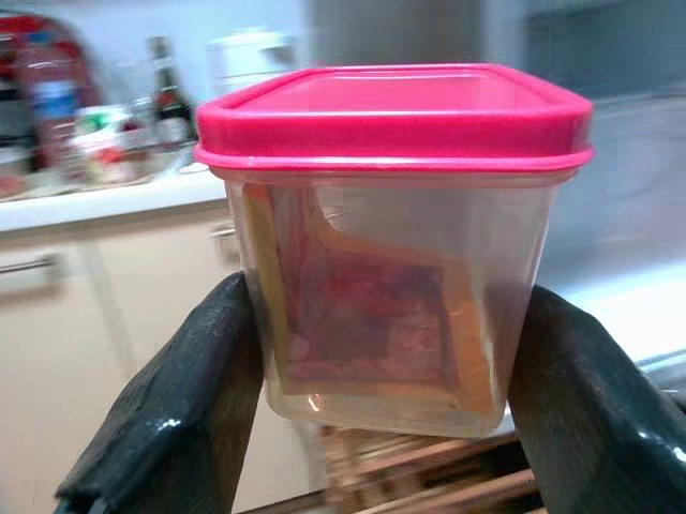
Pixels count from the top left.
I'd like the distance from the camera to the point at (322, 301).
8.2 centimetres
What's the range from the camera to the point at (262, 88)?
9.5 centimetres
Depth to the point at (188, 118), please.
103.8 centimetres
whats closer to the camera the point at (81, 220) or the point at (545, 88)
the point at (545, 88)
